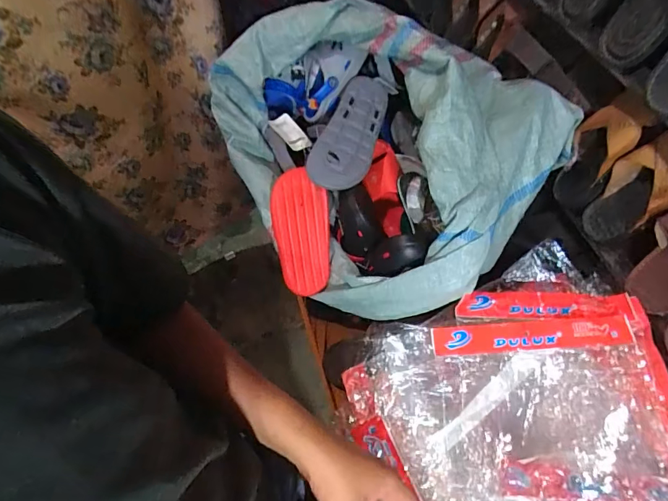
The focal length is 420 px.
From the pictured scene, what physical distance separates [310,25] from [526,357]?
60.7 centimetres

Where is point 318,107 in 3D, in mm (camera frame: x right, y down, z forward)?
(-25, -242, 707)

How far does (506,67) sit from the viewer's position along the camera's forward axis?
76.3 centimetres

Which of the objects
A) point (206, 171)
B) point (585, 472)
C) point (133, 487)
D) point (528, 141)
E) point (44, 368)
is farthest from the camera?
point (206, 171)

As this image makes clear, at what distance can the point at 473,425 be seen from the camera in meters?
0.582

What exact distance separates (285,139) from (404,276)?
0.991 feet

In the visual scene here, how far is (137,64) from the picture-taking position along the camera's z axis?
3.777 feet

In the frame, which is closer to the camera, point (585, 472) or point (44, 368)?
point (44, 368)

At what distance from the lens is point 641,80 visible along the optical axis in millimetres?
543

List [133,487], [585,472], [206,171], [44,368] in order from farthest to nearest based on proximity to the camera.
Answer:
[206,171], [585,472], [133,487], [44,368]

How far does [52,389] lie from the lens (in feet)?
0.604

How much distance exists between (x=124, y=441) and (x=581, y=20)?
735 millimetres

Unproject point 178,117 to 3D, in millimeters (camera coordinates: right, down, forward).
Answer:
(-514, -442, 1407)

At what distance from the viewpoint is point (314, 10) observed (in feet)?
2.137

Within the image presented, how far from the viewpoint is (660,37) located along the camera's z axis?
0.498 metres

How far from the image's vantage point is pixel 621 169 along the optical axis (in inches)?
23.97

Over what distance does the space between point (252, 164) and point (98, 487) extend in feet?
1.838

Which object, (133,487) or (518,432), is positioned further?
(518,432)

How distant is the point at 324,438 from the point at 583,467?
358 mm

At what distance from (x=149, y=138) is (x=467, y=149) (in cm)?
104.1

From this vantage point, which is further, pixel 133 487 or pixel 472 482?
pixel 472 482

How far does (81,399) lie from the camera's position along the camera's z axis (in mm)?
195

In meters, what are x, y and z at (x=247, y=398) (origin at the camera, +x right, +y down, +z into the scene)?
(-0.087, 0.149, 0.426)
